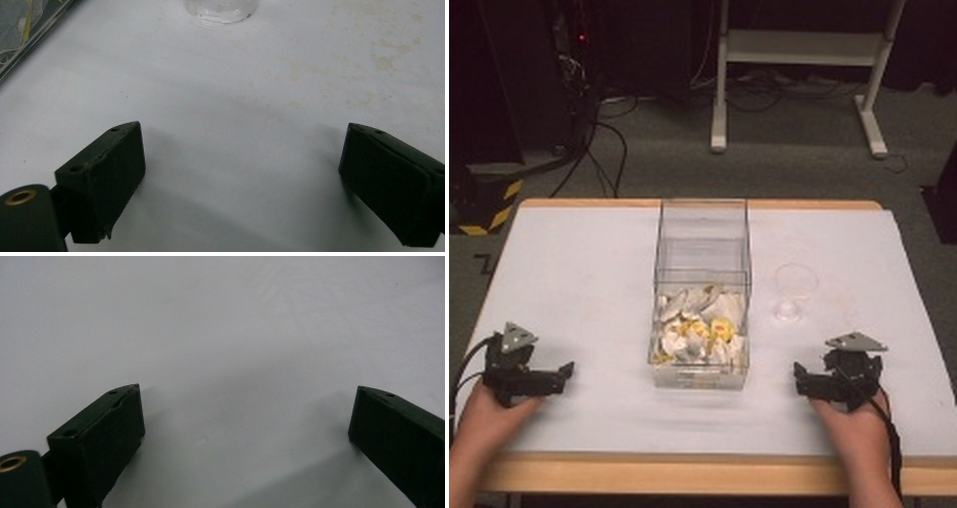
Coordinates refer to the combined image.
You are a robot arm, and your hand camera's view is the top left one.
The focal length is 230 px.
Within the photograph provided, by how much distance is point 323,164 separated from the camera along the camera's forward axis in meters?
0.103

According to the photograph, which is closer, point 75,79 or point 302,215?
point 302,215

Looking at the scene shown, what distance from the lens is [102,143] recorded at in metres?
0.071

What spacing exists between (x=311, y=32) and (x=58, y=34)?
0.153m

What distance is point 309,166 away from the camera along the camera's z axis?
102 mm

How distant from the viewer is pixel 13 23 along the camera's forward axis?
0.114 m

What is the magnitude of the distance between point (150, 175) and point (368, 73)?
0.127m

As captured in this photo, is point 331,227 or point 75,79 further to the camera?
point 75,79

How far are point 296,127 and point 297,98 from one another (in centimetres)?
1.7

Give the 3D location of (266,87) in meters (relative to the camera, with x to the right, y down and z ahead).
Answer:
(0.023, -0.020, 0.121)

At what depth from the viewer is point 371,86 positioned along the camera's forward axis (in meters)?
0.122

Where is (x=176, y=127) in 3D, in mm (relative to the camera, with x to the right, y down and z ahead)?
(-22, 1, 110)

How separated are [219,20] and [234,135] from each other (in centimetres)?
7.7

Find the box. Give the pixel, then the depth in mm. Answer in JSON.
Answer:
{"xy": [26, 32], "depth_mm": 121}

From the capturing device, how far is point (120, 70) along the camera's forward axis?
12.5 centimetres

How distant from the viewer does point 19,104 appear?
11.5 centimetres

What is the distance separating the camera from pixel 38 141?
106 millimetres

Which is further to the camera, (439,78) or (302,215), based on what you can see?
(439,78)
